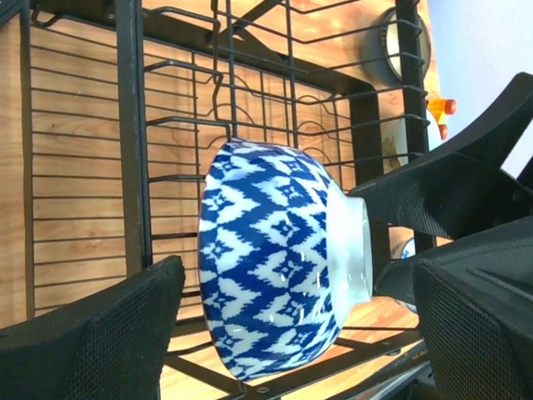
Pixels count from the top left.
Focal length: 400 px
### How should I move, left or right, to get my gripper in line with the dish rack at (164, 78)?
left

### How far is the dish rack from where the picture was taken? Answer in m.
0.418

